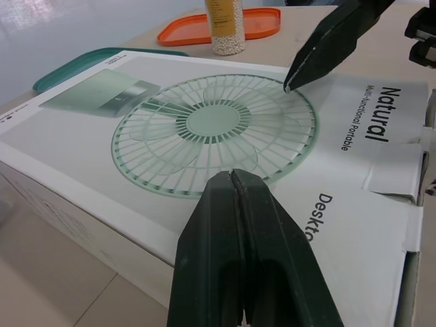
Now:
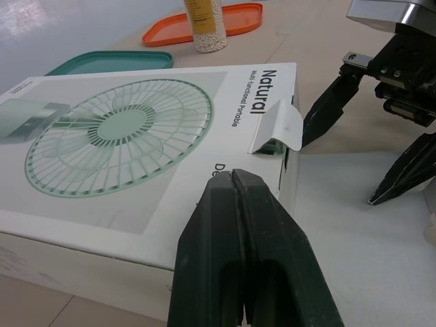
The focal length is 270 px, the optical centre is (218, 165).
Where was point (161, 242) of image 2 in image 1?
hidden
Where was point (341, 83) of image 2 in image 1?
hidden
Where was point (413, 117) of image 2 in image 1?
out of view
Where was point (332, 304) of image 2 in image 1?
on the gripper
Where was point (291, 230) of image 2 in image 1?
on the gripper
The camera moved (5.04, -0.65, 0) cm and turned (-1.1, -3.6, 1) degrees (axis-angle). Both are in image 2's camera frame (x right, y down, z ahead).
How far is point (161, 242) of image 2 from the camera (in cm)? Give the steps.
In image 1: hidden, so can't triangulate
Estimated depth: about 9.6 cm
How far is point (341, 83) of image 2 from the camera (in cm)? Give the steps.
In image 1: hidden, so can't triangulate
Estimated depth: about 20.5 cm
